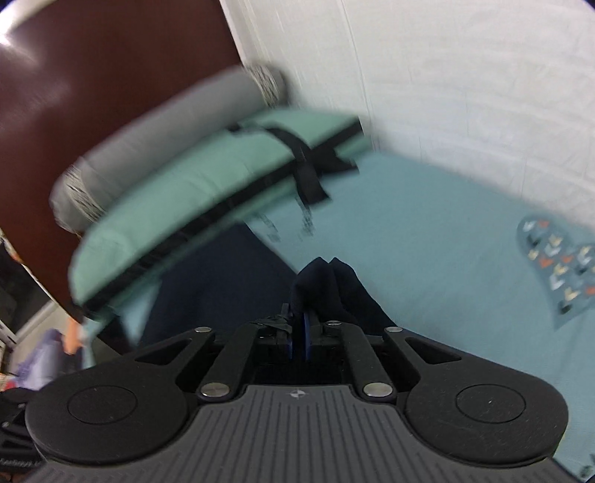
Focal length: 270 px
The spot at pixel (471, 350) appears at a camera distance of 16.3 cm.
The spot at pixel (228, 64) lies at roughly 63.8 cm from the camera.
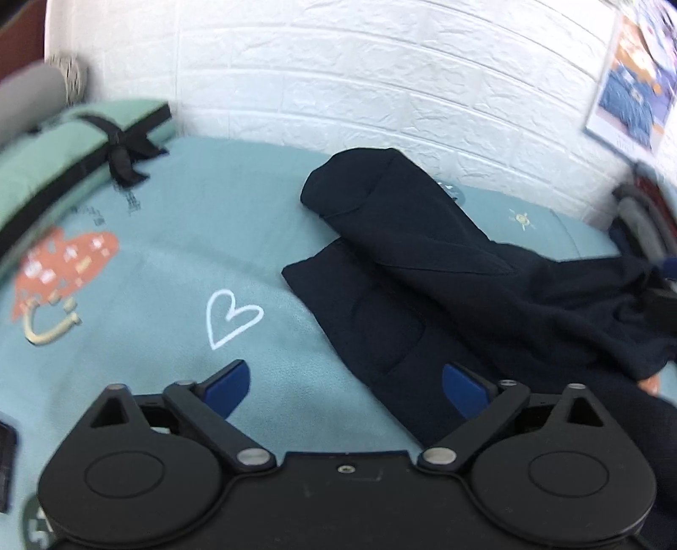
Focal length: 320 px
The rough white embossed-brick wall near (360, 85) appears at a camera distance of 39.1 cm.
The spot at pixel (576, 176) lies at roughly 41.4 cm from the camera.
